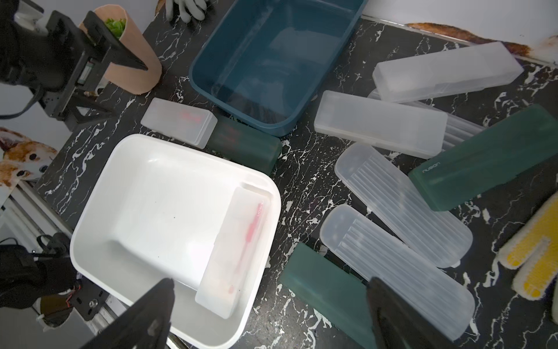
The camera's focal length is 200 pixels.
Prompt: left/right distance from the fingertips to the dark green case located at (247, 144)
[centimetres]
Response: left by 4.9

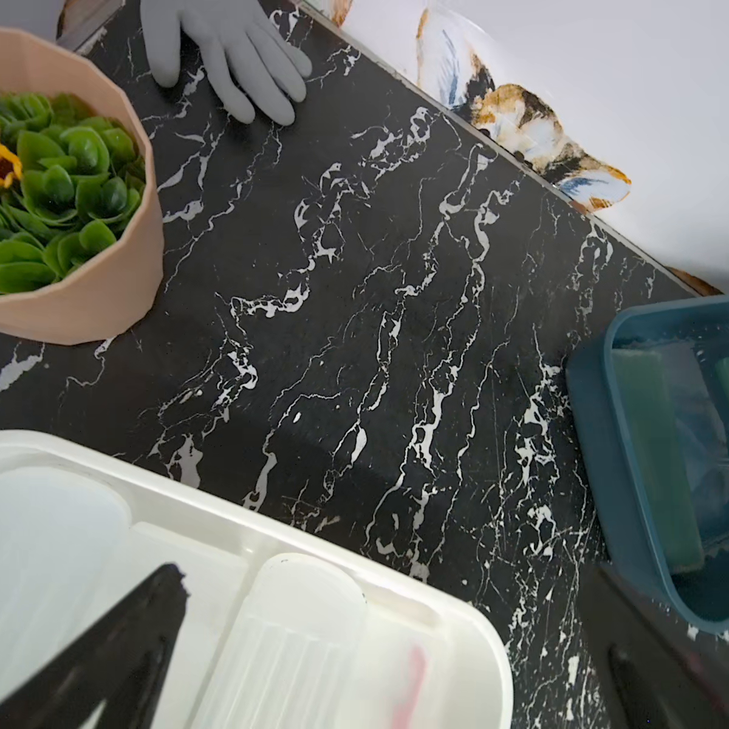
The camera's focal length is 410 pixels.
Prompt: left/right distance from the fingertips to the peach plant pot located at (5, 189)
[centimetres]
Response: left by 17.1

